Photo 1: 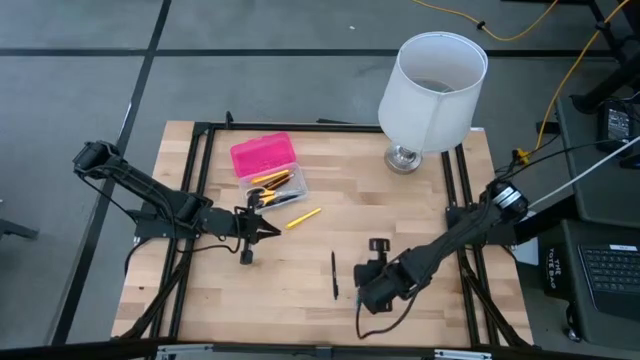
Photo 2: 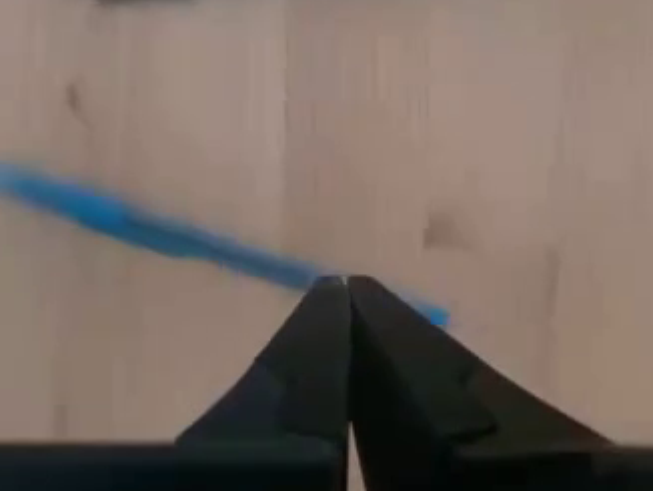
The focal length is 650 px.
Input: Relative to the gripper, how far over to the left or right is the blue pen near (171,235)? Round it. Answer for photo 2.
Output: 4 centimetres left
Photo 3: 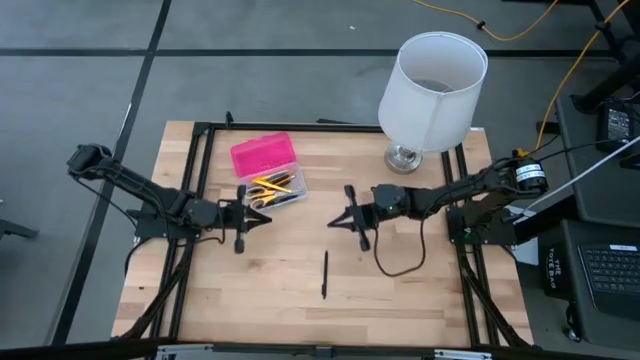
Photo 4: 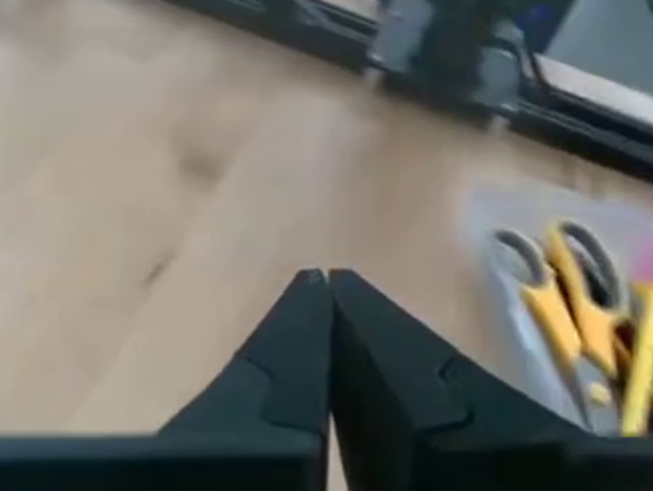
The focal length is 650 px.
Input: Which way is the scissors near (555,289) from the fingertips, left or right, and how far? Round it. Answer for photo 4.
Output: 14 centimetres right
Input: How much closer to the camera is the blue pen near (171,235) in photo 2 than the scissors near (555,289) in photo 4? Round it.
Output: 15 centimetres
